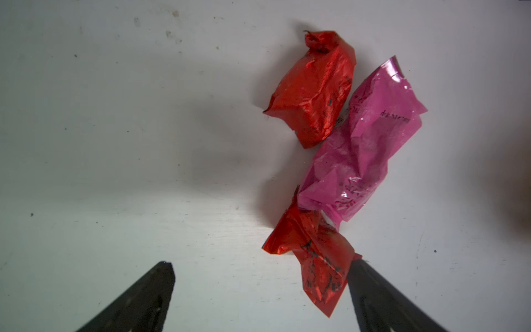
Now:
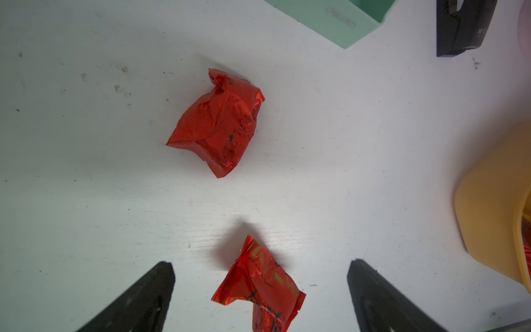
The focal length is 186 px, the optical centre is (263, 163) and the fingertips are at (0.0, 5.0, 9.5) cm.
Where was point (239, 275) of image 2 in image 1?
[291, 225]
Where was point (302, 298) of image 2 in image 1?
[358, 258]
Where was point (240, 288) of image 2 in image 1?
[293, 237]
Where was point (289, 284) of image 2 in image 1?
[344, 244]
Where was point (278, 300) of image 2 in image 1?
[334, 255]
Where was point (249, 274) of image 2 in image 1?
[302, 225]
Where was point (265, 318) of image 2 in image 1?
[320, 274]
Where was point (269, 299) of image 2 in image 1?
[326, 251]
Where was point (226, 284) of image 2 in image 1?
[277, 234]
